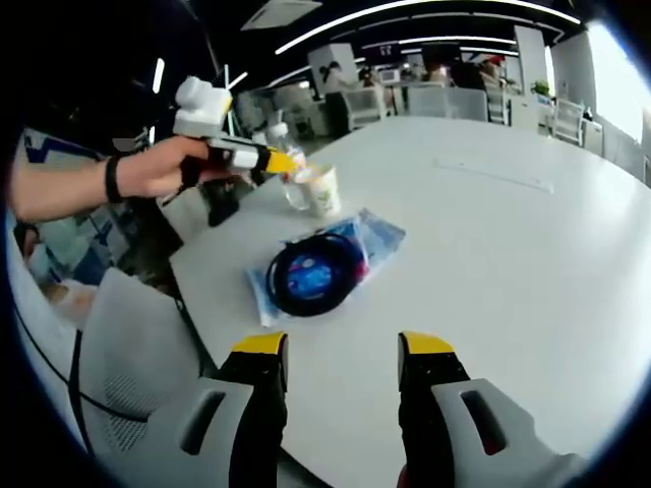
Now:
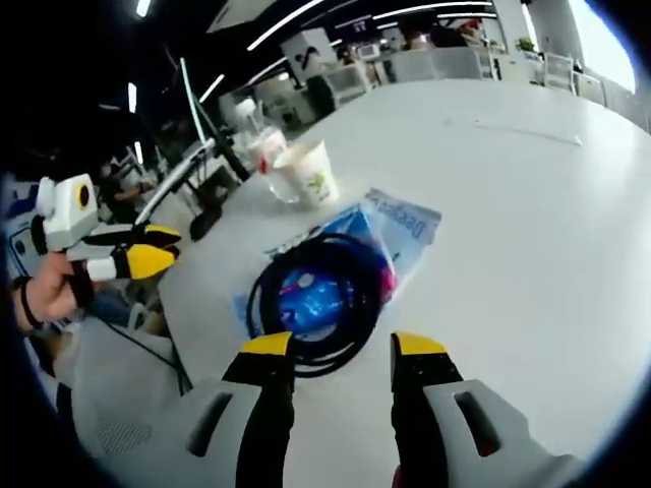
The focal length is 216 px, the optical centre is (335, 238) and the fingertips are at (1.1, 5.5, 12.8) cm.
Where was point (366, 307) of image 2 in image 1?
[346, 284]
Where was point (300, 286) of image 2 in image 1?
[303, 266]
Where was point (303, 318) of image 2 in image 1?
[303, 287]
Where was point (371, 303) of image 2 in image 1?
[349, 282]
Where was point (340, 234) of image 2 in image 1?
[337, 235]
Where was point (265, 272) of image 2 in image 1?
[280, 255]
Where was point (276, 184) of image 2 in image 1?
[292, 193]
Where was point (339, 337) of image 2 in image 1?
[324, 300]
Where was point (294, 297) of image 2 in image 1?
[299, 272]
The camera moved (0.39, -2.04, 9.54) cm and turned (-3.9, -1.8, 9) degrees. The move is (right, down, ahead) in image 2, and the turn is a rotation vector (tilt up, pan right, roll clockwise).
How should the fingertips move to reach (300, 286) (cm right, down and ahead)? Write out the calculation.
Same point in image 1: (303, 266)
Lens distortion: small
With the camera's turn undone = (303, 266) rotated by (3.9, 1.8, -9) degrees = (314, 255)
Disparity in y = 255 − 286 = -31 px
Pixels from centre = 255 − 238 = 17 px
Depth = (focal length × move down − pixels from centre × move ahead) / disparity = (216 × (-2.04) − 17 × 9.54) / (-31) = (-440.64 − 162.18) / (-31) = -602.82 / (-31) = 19.4 cm
Right of the camera ≈ -3.2 cm
Down from the camera ≈ 4.5 cm
From the fingertips = (right, down, depth) − fingertips = (-3.2, 4.5, 19.4) − (1.1, 5.5, 12.8) = (-4.3, -1.0, 6.6) cm
Would closing now pinch that exact spot? no
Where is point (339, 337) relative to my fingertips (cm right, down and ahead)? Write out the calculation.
Same point in image 1: (324, 300)
Lens distortion: too large to triangulate
Depth ≈ 14.7 cm
Right of the camera ≈ 0.3 cm
Down from the camera ≈ 7.3 cm
From the fingertips = (right, down, depth) − fingertips = (0.3, 7.3, 14.7) − (1.1, 5.5, 12.8) = (-0.8, 1.8, 1.9) cm
Would closing now pinch that exact spot? no
